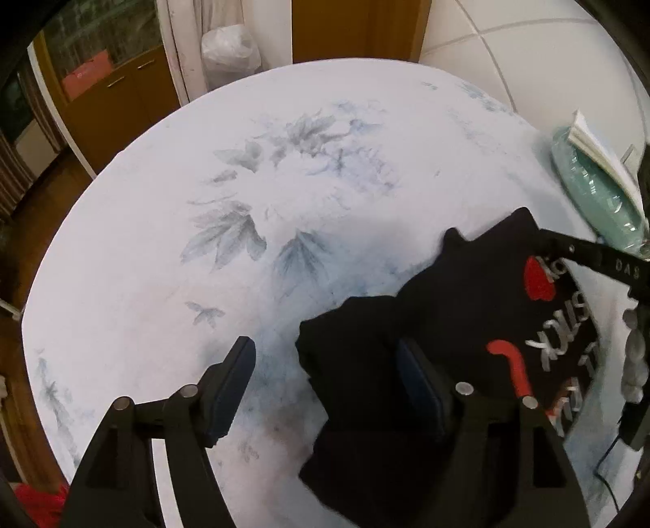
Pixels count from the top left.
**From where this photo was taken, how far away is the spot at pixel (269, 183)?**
19.0 centimetres

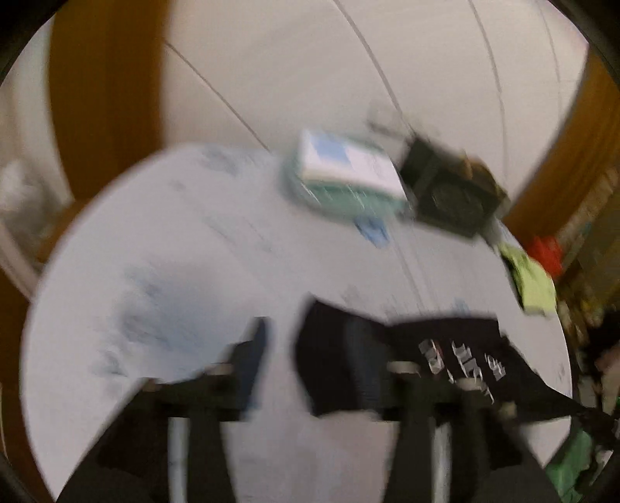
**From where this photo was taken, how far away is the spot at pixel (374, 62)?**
45.6 centimetres

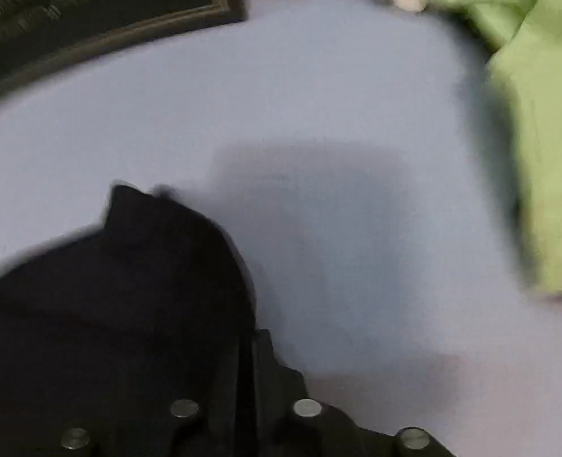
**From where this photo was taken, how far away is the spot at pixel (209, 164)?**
18.3 centimetres

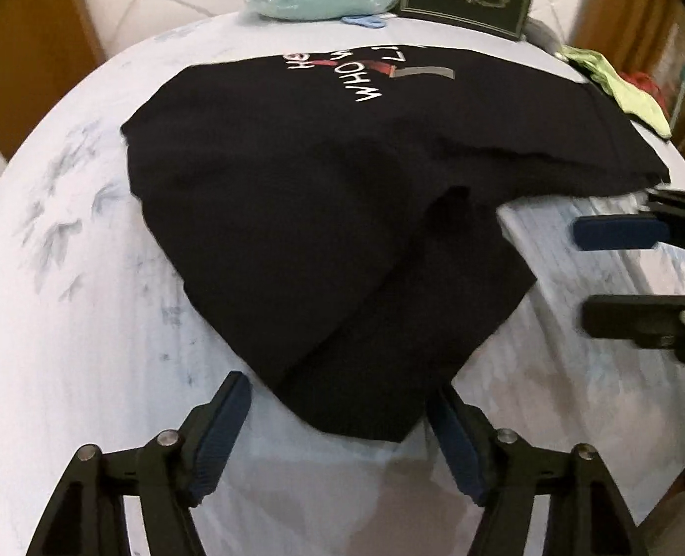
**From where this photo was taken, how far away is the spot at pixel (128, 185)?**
16.8 centimetres

